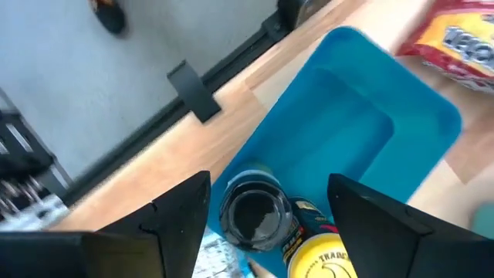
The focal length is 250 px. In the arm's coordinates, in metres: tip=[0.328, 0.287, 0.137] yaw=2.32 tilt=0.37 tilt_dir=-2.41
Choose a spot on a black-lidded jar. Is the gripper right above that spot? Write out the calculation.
Black-lidded jar: at (256, 215)
Spot straight below the gripper: (262, 168)
Error right in the image ≈ -0.005 m
Error up in the image ≈ -0.026 m
Image right, in the arm's axes = (cos(yaw), sin(yaw)) = (cos(2.32), sin(2.32)) = (-0.681, 0.732)
Image up, in the arm's axes = (-sin(yaw), cos(yaw)) = (-0.732, -0.681)
Move = error right × image right + error up × image up = -0.005 × (-0.681, 0.732) + (-0.026) × (-0.732, -0.681) = (0.022, 0.014) m
Target = tip + move = (0.328, 0.287) + (0.022, 0.014) = (0.350, 0.301) m
Length of the move = √(0.022² + 0.014²) = 0.026 m
Lined up (within 0.02 m)? 0.026 ≥ 0.02, so no
